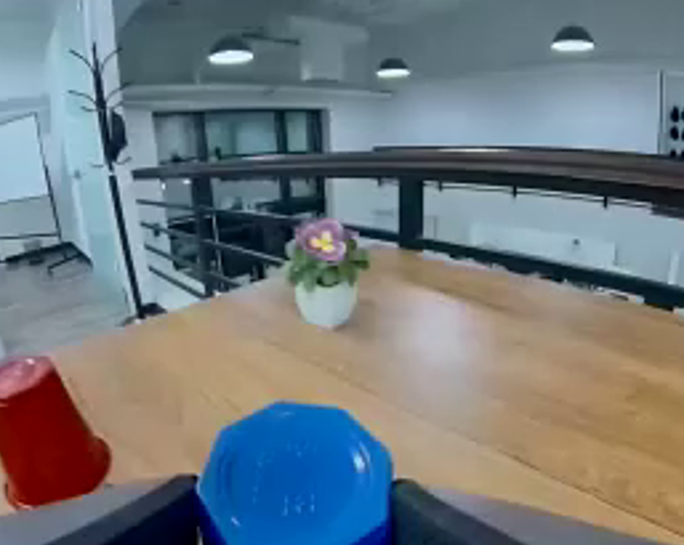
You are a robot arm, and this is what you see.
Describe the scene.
A gripper is at a blue cup over a wooden table, with an upside-down red cup to the left and a small potted flower further back. Behind the table are a dark railing, a coat stand and a bright room with hanging lamps.
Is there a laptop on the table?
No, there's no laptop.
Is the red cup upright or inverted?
Inverted
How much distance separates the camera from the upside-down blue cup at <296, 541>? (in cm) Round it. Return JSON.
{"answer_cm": 8}
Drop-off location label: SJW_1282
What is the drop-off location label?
The drop-off location label is SJW_1282.
